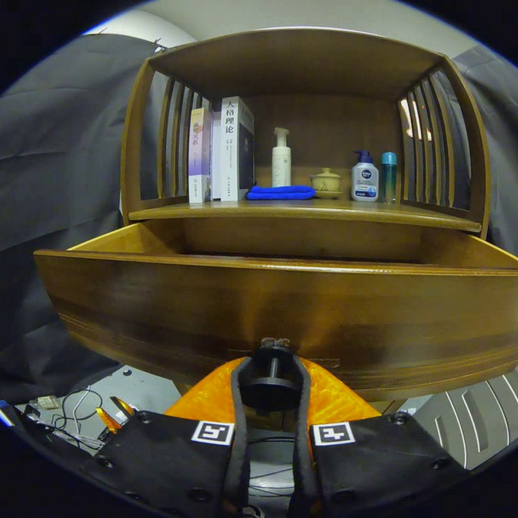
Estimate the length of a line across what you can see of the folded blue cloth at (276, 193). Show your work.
True size ≈ 13.3 cm
Opposite edges: (247, 193), (314, 193)
Apparent size = 314 − 247 = 67 px
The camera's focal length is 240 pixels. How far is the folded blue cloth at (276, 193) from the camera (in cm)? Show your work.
Distance = focal length × true size ÷ apparent size = 240 × 13.3 ÷ 67 = 47.6 cm
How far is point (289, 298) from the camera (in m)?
0.14
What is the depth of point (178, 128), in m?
0.39
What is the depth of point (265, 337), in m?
0.15
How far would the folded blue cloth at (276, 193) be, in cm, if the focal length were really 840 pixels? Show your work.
Distance = focal length × true size ÷ apparent size = 840 × 13.3 ÷ 67 = 166.7 cm
